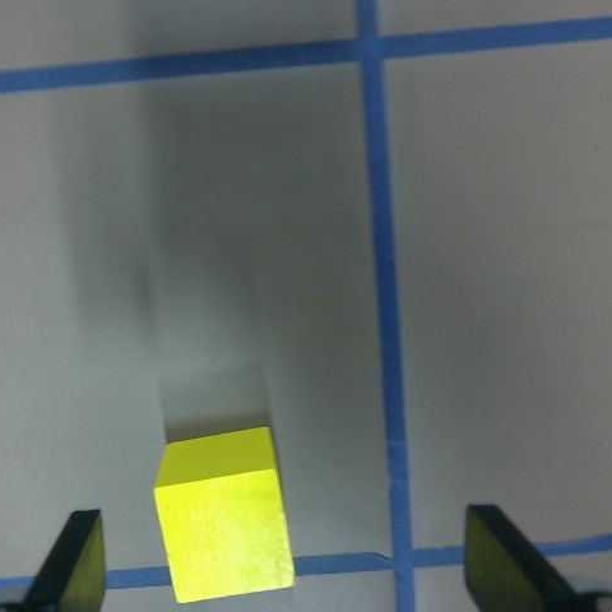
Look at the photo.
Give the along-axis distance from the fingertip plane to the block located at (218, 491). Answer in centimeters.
7.3cm
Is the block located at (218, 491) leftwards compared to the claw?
yes
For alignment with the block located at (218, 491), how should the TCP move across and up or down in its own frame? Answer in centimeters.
left: 1.9cm, then down: 2.4cm
